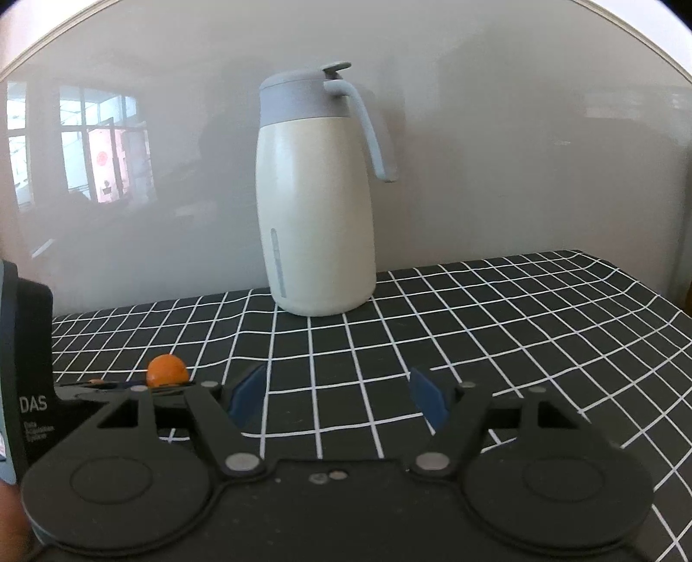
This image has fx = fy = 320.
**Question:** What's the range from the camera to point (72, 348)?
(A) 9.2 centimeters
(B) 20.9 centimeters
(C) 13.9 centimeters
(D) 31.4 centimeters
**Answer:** (D)

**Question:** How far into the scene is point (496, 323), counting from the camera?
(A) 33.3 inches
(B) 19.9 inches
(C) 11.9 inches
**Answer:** (C)

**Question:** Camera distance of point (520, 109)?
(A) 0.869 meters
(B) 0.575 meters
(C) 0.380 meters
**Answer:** (C)

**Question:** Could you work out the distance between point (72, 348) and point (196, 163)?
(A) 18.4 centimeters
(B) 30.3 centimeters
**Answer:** (B)

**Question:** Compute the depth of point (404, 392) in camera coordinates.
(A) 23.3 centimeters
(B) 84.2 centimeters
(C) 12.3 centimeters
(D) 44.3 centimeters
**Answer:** (A)

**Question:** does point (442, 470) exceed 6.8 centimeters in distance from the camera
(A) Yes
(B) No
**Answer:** (B)

